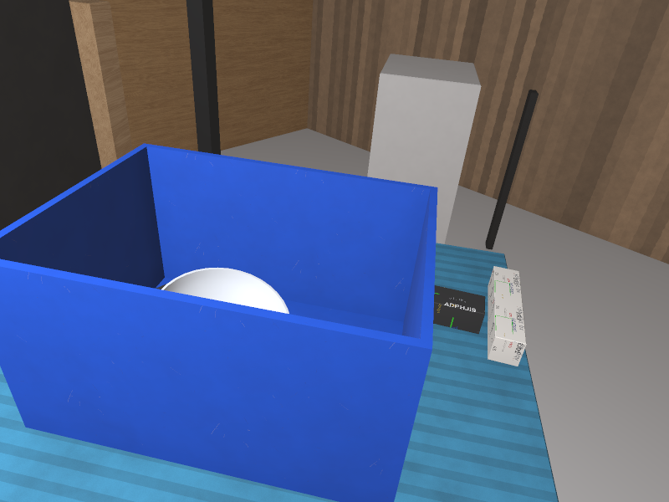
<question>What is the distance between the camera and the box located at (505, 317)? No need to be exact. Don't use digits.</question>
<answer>Six hundred seventy-six millimetres.</answer>
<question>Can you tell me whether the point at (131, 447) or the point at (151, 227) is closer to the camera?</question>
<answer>The point at (131, 447).</answer>
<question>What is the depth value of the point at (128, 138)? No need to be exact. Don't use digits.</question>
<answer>One thousand nine hundred seventy-two millimetres.</answer>
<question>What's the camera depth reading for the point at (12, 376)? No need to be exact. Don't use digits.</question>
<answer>Four hundred seventy-five millimetres.</answer>
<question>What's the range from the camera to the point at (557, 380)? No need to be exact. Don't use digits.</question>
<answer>One thousand nine hundred fifteen millimetres.</answer>
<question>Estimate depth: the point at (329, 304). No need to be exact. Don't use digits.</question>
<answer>Seven hundred twenty-two millimetres.</answer>
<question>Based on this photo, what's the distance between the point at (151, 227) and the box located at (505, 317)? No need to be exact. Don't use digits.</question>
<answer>Five hundred twenty-four millimetres.</answer>
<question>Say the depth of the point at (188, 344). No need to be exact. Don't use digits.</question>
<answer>Four hundred millimetres.</answer>
